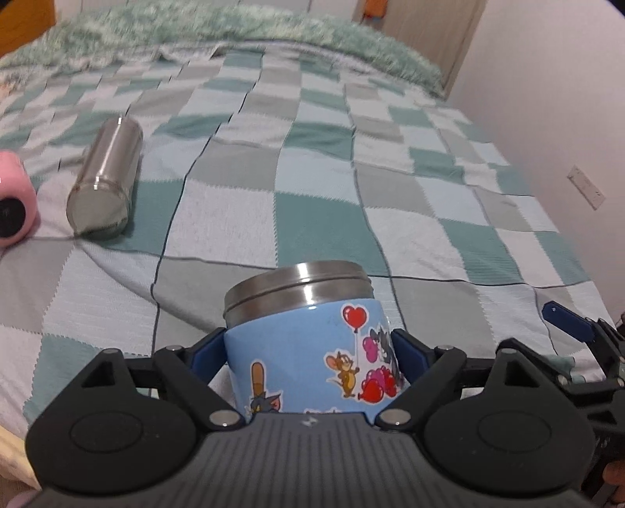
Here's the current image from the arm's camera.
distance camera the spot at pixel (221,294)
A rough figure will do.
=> 21 cm
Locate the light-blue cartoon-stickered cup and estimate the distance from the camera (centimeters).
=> (309,360), 11 cm
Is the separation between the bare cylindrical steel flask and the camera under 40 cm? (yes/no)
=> yes
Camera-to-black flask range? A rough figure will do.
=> not in frame
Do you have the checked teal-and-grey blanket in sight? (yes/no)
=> yes
